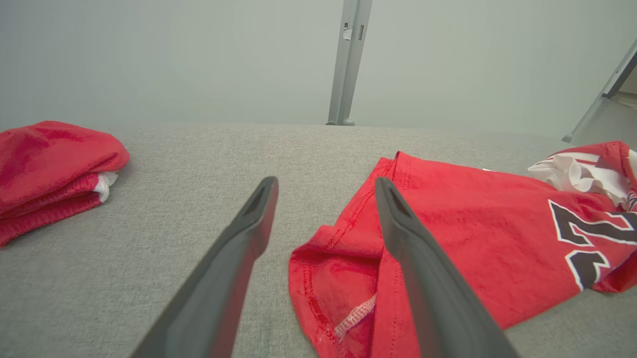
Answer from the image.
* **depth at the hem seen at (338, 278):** 16.6 centimeters
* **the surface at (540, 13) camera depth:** 59.6 centimeters
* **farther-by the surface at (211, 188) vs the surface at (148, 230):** 4.6 centimeters
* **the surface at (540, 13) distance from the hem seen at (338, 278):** 86.0 centimeters
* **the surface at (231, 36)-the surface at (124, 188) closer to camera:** The surface at (124, 188)
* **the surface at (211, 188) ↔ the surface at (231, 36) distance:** 41.9 centimeters
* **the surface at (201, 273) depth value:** 6.4 centimeters
